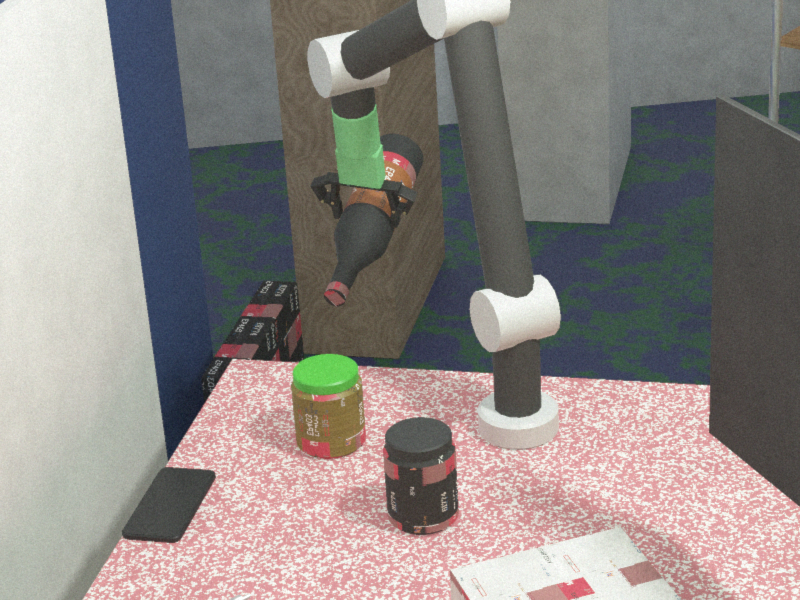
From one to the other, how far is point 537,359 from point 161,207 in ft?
4.69

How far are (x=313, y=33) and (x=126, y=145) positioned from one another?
1.794 ft

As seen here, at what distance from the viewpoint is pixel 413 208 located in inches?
155.66

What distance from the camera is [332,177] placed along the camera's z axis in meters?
2.44

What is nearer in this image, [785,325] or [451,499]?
[785,325]

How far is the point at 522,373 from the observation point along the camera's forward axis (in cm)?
213.7

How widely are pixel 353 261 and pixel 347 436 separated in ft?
1.11

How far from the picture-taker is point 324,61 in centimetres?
225.3

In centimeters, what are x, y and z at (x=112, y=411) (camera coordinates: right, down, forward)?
(-37.3, 14.5, 231.8)

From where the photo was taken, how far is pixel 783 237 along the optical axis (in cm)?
166.8

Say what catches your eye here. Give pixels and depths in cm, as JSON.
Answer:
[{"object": "phone", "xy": [169, 505], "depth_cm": 208.3}, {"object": "bottle", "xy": [370, 217], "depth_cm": 244.4}]

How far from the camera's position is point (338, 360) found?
2.18 metres

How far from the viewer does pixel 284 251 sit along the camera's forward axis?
442.1 centimetres

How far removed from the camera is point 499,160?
6.776 ft

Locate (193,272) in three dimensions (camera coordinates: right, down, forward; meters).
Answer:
(-0.416, -0.055, 3.604)

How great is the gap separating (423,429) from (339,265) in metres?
0.47

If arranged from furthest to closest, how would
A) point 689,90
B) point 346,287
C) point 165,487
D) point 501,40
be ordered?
1. point 689,90
2. point 501,40
3. point 346,287
4. point 165,487

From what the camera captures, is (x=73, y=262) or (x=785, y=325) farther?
(x=73, y=262)
